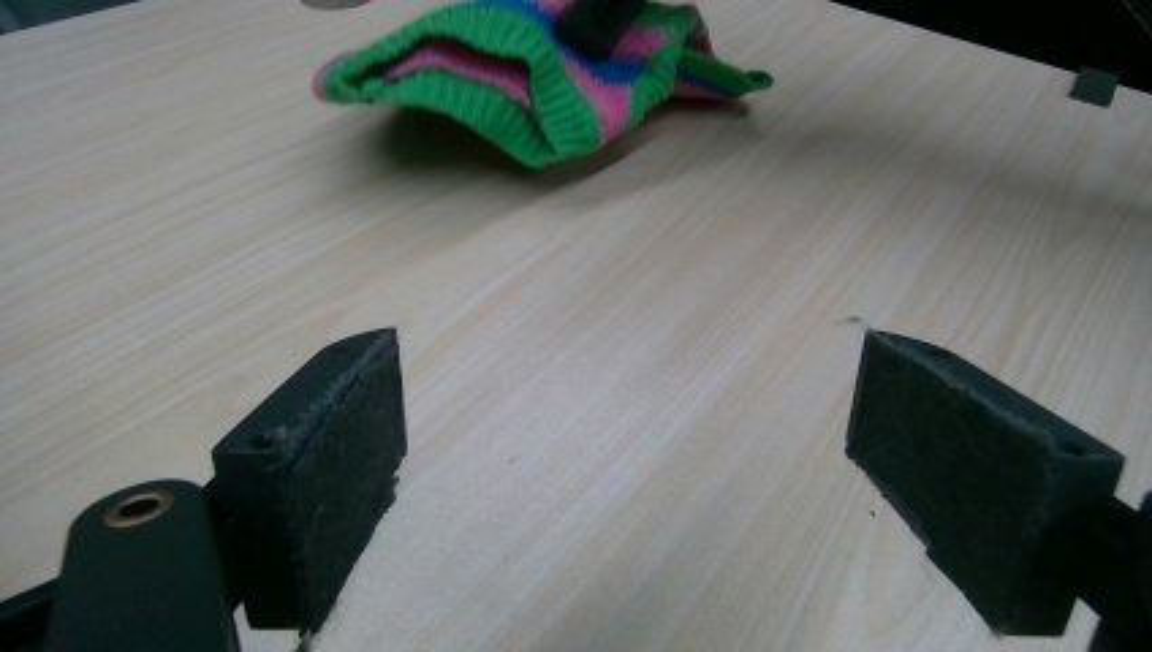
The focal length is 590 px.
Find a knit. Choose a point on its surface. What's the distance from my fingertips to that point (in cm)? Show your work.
Where the fingertips would meet: pixel (626, 365), depth ≈ 11.4 cm
Knit: pixel (474, 63), depth ≈ 24.1 cm
Forward = object depth - fingertip depth = 24.1 - 11.4 = 12.7 cm
Right of the fingertips ≈ -5.1 cm
Down from the fingertips ≈ -11.5 cm
Total distance = sqrt(forward^2 + right^2 + down^2) = sqrt(12.7^2 + (-5.1)^2 + (-11.5)^2) = 17.9 cm
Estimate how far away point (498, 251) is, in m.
0.241
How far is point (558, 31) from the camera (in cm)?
25.2
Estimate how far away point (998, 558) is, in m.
0.071
